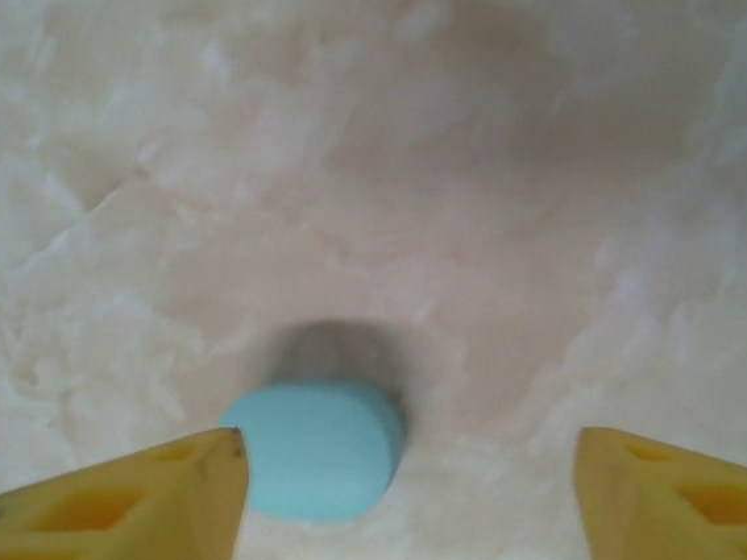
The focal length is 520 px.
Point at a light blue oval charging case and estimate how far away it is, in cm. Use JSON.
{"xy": [324, 442], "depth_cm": 15.5}
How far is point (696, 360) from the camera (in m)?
0.154
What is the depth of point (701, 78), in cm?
15.6
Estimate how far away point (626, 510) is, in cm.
7.3
